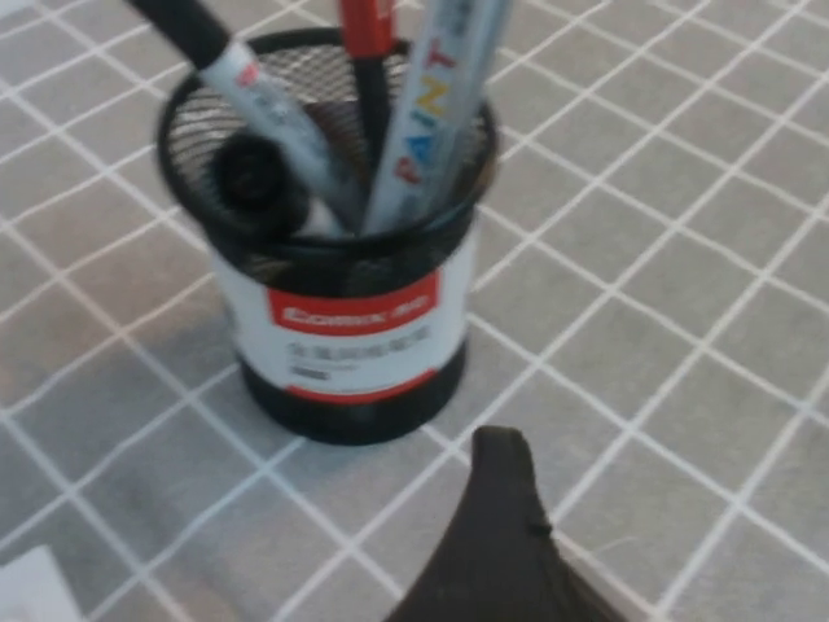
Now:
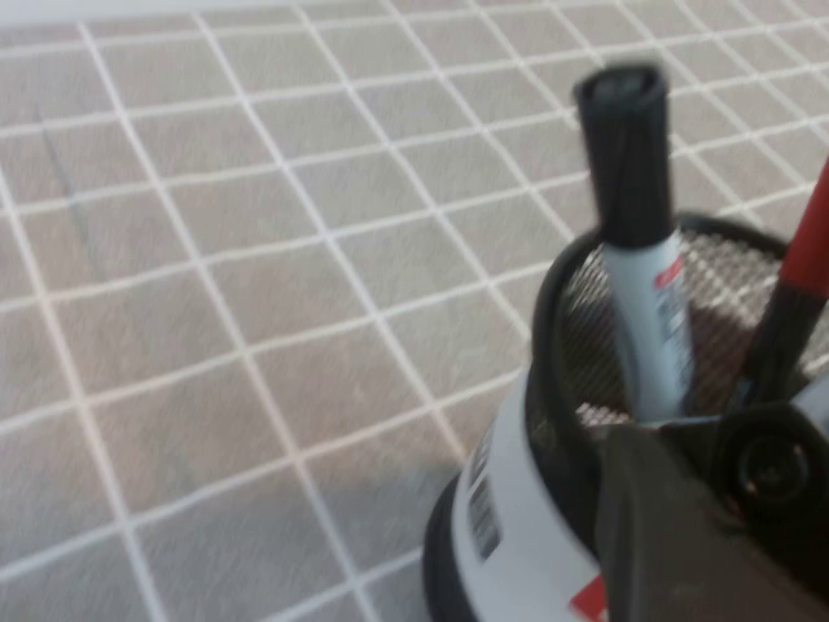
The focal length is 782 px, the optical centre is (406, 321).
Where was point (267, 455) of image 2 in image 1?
[98, 338]
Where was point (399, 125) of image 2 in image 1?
[148, 66]
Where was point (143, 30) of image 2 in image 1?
out of view
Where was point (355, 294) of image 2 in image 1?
[141, 206]
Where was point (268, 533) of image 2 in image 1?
[113, 388]
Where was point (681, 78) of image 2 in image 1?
out of view
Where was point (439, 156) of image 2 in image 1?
hidden
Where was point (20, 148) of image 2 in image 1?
out of view
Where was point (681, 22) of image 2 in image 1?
out of view
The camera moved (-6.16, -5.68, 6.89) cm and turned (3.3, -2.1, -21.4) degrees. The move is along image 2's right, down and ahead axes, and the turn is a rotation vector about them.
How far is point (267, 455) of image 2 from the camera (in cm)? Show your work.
In image 1: (98, 338)
Lens distortion: small
Corrected for the turn = (98, 338) rotated by (-3.3, 2.1, 21.4) degrees = (137, 275)
Shift in y = 275 - 455 = -180 px
Pixels from centre = 275 - 321 = -46 px
Depth = (focal length * move down - pixels from centre * move ahead) / shift = (782 * (-5.68) - (-46) * 6.89) / (-180) = (-4441.76 - (-316.94)) / (-180) = -4124.82 / (-180) = 22.9 cm
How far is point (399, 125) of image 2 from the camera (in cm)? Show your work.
In image 1: (148, 66)
Lens distortion: small
Corrected for the turn = (148, 66) rotated by (-3.3, 2.1, 21.4) degrees = (282, 47)
Shift in x = 282 - 399 = -117 px
Pixels from centre = 282 - 406 = -124 px
Depth = (focal length * move right - pixels from centre * move ahead) / shift = (782 * (-6.16) - (-124) * 6.89) / (-117) = (-4817.12 - (-854.36)) / (-117) = -3962.76 / (-117) = 33.9 cm
